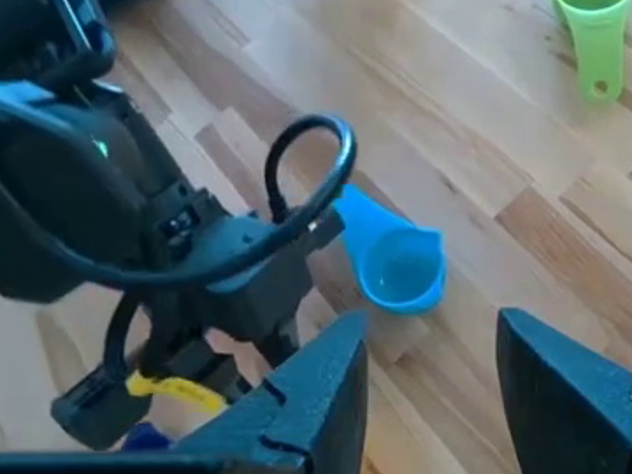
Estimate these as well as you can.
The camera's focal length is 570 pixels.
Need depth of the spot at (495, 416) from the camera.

360 mm

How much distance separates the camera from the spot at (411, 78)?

480 mm

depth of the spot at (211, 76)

556 mm

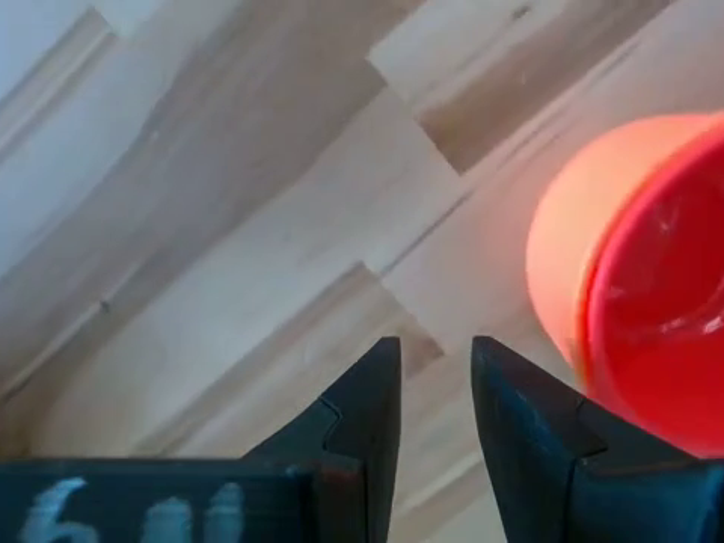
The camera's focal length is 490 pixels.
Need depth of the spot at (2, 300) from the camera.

161 mm

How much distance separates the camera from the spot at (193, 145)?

145 mm

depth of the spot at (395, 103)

140 mm

